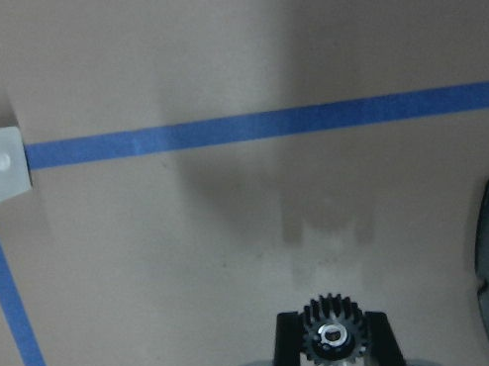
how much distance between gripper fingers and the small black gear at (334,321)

1.6 cm.

